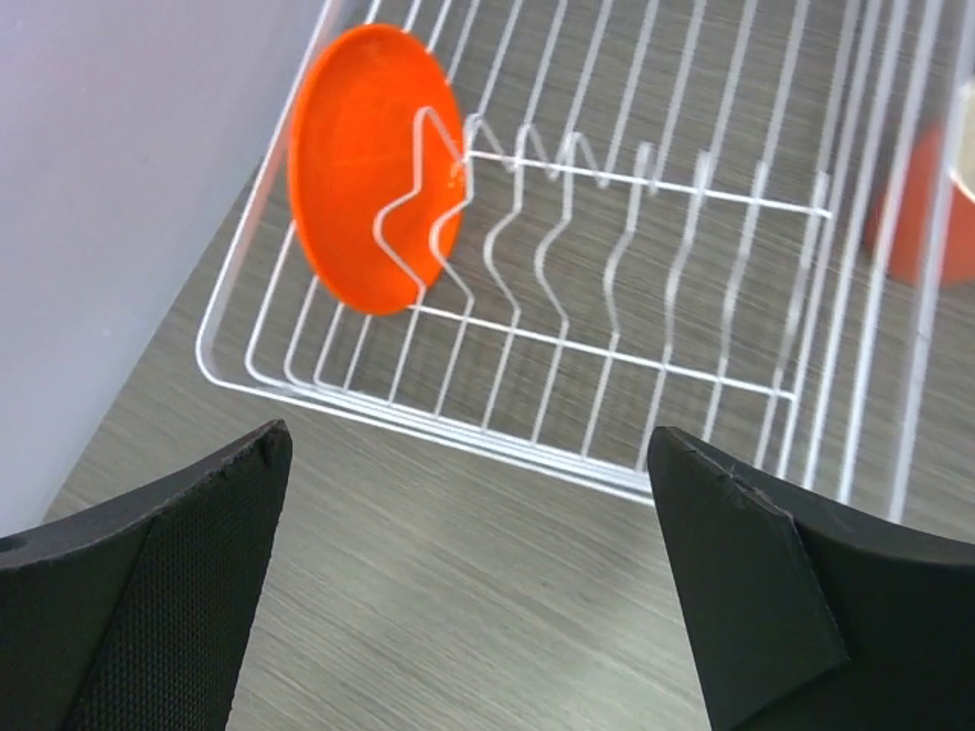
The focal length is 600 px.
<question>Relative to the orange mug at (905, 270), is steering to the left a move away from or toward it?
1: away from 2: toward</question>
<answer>1</answer>
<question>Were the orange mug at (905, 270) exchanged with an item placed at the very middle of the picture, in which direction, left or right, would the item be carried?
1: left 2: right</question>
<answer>2</answer>
